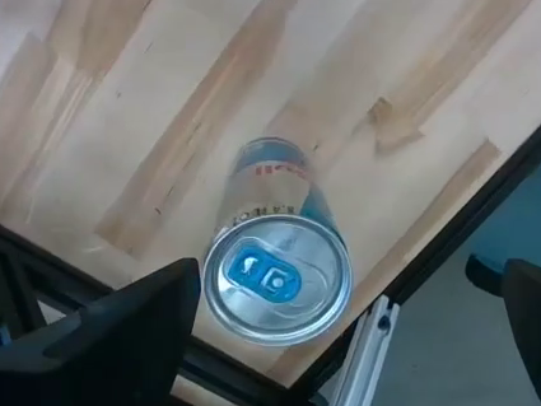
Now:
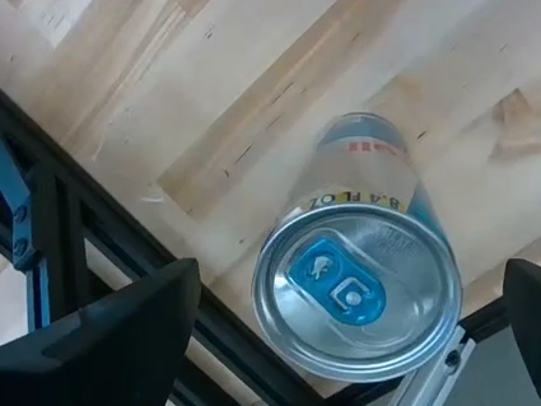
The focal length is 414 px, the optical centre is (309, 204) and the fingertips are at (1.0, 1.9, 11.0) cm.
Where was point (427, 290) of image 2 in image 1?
[327, 265]
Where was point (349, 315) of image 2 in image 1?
[278, 295]
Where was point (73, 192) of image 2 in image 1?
[15, 260]
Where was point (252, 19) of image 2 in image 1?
[155, 75]
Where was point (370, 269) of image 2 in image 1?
[285, 259]
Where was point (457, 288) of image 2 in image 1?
[347, 260]
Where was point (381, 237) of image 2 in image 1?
[288, 235]
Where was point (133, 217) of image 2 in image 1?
[77, 269]
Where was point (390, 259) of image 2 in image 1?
[297, 249]
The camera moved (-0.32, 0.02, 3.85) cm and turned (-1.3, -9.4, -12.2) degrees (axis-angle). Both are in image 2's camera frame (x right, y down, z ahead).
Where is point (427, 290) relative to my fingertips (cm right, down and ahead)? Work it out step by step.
In image 1: (327, 265)
Lens distortion: small
With the camera's turn undone = (327, 265) rotated by (1.3, 9.4, 12.2) degrees = (383, 266)
Parallax in x = 383 - 427 = -44 px
Pixels from centre = 383 - 309 = 74 px
Depth = (focal length * move right - pixels from centre * move ahead) / parallax = (414 * (-0.32) - 74 * 3.85) / (-44) = (-132.48 - 284.9) / (-44) = -417.38 / (-44) = 9.5 cm
Right of the camera = (x - centre x) * depth / focal length = (427 - 309) * 9.5 / 414 = 2.7 cm
Down from the camera = (y - centre y) * depth / focal length = (290 - 204) * 9.5 / 414 = 2.0 cm
Offset = (right, down, depth) - fingertips = (2.7, 2.0, 9.5) - (1.0, 1.9, 11.0) = (1.7, 0.1, -1.5) cm
Is that point where the fingertips would close? yes
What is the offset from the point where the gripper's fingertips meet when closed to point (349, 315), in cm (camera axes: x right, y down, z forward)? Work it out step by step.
In image 1: (278, 295)
Lens distortion: small
With the camera's turn undone = (278, 295) rotated by (1.3, 9.4, 12.2) degrees = (328, 284)
Parallax in y = 284 - 315 = -31 px
Pixels from centre = 284 - 204 = 80 px
Depth = (focal length * move down - pixels from centre * move ahead) / parallax = (414 * 0.02 - 80 * 3.85) / (-31) = (8.28 - 308) / (-31) = -299.72 / (-31) = 9.7 cm
Right of the camera = (x - centre x) * depth / focal length = (349 - 309) * 9.7 / 414 = 0.9 cm
Down from the camera = (y - centre y) * depth / focal length = (315 - 204) * 9.7 / 414 = 2.6 cm
Offset = (right, down, depth) - fingertips = (0.9, 2.6, 9.7) - (1.0, 1.9, 11.0) = (-0.1, 0.7, -1.3) cm
Is that point where the fingertips would close? yes
